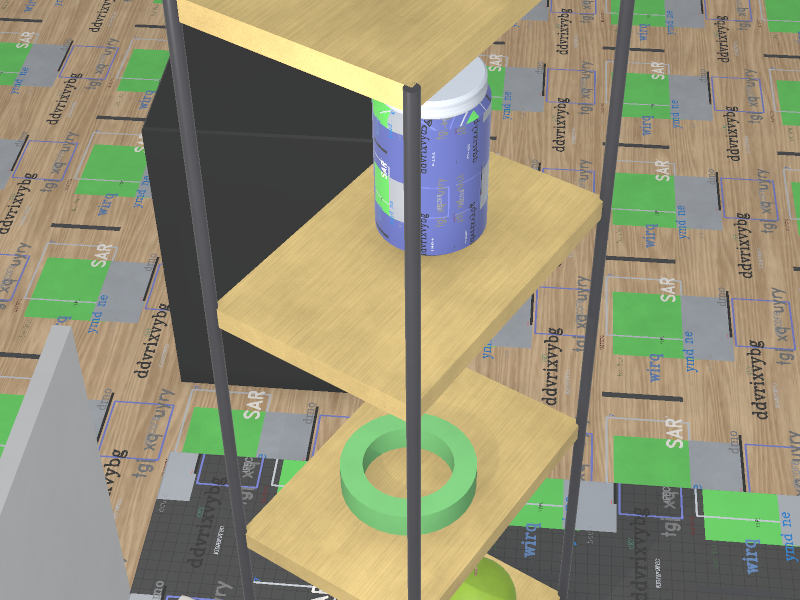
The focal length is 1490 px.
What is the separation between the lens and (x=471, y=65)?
39.78 inches

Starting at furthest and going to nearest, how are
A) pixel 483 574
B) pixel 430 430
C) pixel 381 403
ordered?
pixel 483 574, pixel 430 430, pixel 381 403

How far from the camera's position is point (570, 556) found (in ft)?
4.646

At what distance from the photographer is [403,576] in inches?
46.23

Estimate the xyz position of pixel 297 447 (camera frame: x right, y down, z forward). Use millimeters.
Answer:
(-191, 275, 2767)

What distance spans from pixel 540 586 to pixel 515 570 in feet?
0.101

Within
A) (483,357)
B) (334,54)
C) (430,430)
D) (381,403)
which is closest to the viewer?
(334,54)

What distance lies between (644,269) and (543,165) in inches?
15.85

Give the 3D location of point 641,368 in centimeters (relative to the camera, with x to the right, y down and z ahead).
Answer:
(47.3, 13.4, 290.8)

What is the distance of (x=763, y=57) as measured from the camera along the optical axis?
369.0cm

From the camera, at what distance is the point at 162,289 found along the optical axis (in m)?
3.089

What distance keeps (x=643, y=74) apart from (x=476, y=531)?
102.40 inches

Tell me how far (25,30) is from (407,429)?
3095mm

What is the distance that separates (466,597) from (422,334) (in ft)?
1.467

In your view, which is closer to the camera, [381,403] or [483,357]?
[381,403]

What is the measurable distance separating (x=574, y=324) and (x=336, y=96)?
76.7 centimetres

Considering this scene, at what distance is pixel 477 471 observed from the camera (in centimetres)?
125.3

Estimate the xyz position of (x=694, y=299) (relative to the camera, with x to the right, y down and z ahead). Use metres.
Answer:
(0.605, -0.001, 3.051)

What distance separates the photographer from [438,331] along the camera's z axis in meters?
1.017

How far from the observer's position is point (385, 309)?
1.034 m

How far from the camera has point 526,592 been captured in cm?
146.5

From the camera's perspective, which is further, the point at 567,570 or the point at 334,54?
the point at 567,570
